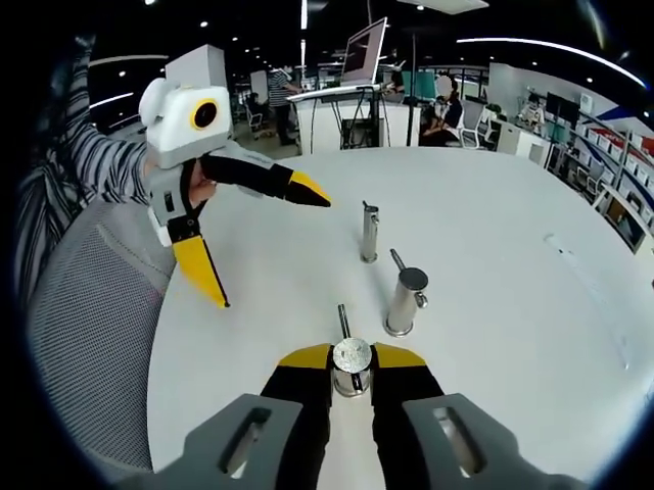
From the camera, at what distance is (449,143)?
193.8 cm

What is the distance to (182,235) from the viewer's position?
4.92 inches

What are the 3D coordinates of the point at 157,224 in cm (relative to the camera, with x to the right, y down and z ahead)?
(-13.4, -1.9, 11.6)

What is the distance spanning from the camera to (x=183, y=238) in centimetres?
12.6

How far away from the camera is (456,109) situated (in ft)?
5.580

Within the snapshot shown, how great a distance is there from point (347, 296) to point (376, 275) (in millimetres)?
39

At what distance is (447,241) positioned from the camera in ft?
0.826

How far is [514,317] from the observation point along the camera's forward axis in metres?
0.161

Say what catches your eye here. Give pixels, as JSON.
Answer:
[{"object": "mesh chair", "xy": [92, 337]}, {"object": "cotter pin", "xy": [344, 321]}]

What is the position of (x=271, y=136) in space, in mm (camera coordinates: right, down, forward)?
(-1461, -2415, 3984)

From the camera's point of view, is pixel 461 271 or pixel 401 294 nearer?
pixel 401 294

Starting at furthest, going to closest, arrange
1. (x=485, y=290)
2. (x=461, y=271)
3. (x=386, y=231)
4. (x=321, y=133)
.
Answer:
(x=321, y=133) → (x=386, y=231) → (x=461, y=271) → (x=485, y=290)

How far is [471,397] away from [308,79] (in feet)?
16.274

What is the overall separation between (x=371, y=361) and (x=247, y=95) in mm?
5349

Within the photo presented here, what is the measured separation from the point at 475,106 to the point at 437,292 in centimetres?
273.6

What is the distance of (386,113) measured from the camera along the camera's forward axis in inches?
65.48

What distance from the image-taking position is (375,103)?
0.665 meters
